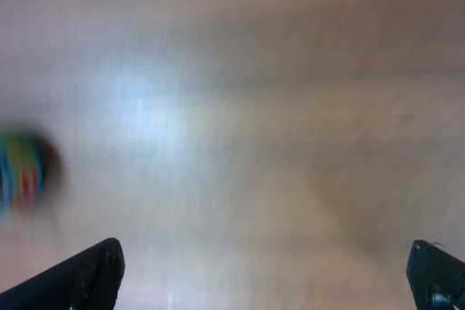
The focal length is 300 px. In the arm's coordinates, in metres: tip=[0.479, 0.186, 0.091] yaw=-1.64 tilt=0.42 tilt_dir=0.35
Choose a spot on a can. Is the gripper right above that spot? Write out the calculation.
Can: pixel (10, 175)
Spot straight below the gripper: (292, 192)
Gap right in the image ≈ -0.195 m
Gap up in the image ≈ 0.008 m
Image right, in the arm's axes = (cos(yaw), sin(yaw)) = (cos(-1.64), sin(-1.64)) = (-0.069, -0.998)
Image up, in the arm's axes = (-sin(yaw), cos(yaw)) = (0.998, -0.069)
Move = gap right × image right + gap up × image up = -0.195 × (-0.069, -0.998) + 0.008 × (0.998, -0.069) = (0.021, 0.194) m
Goal = tip + move = (0.479, 0.186) + (0.021, 0.194) = (0.500, 0.380) m
Length of the move = √(0.021² + 0.194²) = 0.195 m
Lined up (within 0.02 m)? 0.195 ≥ 0.02, so no
